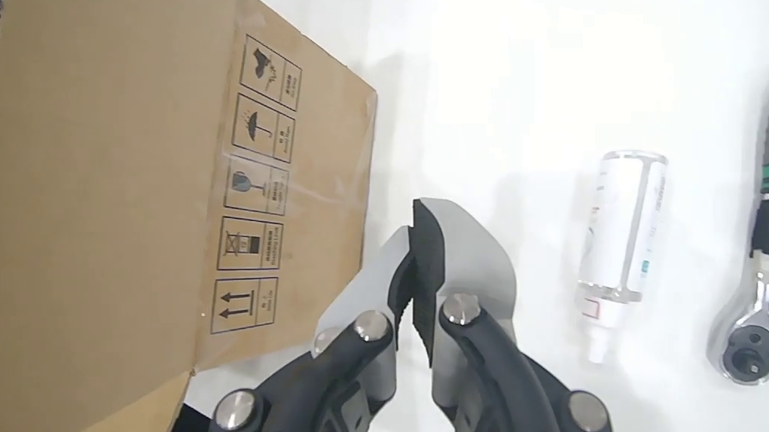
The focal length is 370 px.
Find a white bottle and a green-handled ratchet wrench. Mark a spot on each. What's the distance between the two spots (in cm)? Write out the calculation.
White bottle: pixel (627, 198), depth ~ 22.7 cm
Green-handled ratchet wrench: pixel (744, 344), depth ~ 20.3 cm
Difference across the image ~ 10.3 cm
Depth difference = 22.7 - 20.3 = 2.4 cm
Straight-line distance = sqrt(difference across the image**2 + depth difference**2) = sqrt(10.3**2 + 2.4**2) = 10.6 cm
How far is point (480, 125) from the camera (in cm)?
31.2
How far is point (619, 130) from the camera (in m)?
0.264
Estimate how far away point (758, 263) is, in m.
0.209
